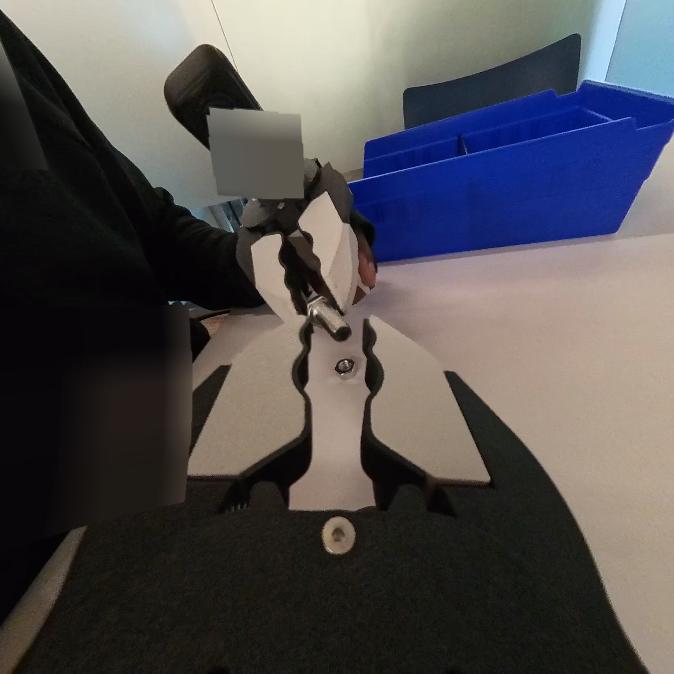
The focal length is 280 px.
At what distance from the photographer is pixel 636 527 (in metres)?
0.127

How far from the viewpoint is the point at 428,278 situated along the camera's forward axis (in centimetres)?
30.6

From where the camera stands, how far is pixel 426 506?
66mm

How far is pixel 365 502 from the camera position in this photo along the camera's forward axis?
0.535ft

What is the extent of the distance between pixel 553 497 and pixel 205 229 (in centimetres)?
39.2

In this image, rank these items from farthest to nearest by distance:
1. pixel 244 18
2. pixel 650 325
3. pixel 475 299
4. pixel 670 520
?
pixel 244 18 → pixel 475 299 → pixel 650 325 → pixel 670 520

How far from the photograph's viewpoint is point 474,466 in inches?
2.50

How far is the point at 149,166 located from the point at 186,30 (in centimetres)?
55.5

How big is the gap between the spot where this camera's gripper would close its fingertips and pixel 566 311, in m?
0.200

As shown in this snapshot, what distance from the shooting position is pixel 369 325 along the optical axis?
0.116 metres

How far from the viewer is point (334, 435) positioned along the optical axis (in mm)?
200

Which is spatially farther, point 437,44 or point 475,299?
point 437,44

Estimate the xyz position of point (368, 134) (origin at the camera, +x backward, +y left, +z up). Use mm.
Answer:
(-1126, -124, 805)

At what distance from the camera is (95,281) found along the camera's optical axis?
0.240 metres

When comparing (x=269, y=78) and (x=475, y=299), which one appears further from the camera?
(x=269, y=78)

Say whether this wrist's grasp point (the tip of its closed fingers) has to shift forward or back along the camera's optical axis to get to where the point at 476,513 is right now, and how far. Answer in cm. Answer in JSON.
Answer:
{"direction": "back", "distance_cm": 8.8}

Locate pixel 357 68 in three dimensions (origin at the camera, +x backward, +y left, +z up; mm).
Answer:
(-996, -72, 946)

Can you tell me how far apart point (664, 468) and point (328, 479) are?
0.567 ft

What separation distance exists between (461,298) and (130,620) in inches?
11.10

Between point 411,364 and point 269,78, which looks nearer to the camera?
point 411,364

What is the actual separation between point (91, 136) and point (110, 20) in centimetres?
129.5

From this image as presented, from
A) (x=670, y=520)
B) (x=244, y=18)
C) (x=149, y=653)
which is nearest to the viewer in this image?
(x=149, y=653)

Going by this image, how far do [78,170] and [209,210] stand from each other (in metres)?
1.508

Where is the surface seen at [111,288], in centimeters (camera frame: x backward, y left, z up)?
(-25.2, 20.1, 4.4)

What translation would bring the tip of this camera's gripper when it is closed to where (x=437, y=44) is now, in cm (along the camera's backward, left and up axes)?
(-79.2, -33.3, 95.6)

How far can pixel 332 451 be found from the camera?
0.626 feet

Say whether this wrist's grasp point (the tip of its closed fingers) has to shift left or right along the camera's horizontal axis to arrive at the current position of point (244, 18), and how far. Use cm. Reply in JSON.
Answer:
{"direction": "left", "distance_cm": 31.1}
